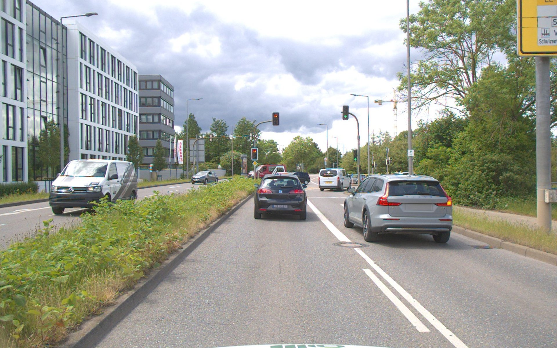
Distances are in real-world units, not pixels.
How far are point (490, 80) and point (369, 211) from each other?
18096 millimetres

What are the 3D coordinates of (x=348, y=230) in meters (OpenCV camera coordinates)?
(1.79, 1.53, 12.76)

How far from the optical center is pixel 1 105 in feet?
131

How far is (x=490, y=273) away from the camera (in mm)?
7247

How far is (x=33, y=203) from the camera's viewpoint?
2186 centimetres

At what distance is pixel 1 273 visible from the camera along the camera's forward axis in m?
3.88

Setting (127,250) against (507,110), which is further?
(507,110)

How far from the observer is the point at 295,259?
838 cm

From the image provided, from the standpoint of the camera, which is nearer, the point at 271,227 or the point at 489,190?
the point at 271,227

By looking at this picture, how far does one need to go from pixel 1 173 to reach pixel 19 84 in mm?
8778

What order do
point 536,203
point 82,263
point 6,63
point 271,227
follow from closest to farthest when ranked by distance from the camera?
point 82,263 < point 271,227 < point 536,203 < point 6,63

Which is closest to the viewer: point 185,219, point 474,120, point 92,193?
point 185,219

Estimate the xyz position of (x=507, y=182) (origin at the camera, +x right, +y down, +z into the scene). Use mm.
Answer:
(12334, 578, 25728)

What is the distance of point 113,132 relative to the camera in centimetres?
6788

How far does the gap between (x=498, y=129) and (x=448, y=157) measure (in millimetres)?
4907

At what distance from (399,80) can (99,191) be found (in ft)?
58.8

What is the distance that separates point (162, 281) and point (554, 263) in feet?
21.5

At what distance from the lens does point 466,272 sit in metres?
7.39

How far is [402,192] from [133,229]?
5.63 meters

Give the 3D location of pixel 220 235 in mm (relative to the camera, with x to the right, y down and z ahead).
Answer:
(-1519, 1470, 11289)

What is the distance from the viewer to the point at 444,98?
27669 millimetres

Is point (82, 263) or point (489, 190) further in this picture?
point (489, 190)

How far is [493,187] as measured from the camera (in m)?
25.8
